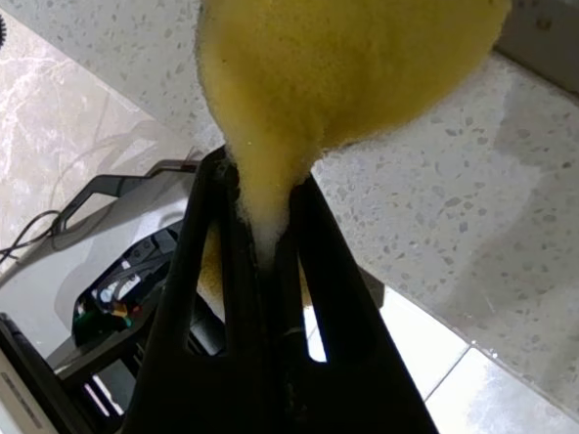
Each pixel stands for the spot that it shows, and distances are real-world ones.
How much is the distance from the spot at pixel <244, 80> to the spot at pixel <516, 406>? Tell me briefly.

Best guess: 1154 mm.

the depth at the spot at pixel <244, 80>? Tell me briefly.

100 mm from the camera.

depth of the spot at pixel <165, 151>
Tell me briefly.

The depth is 1234 mm.

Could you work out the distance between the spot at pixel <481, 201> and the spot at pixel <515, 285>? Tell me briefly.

About 35 mm, straight-line.

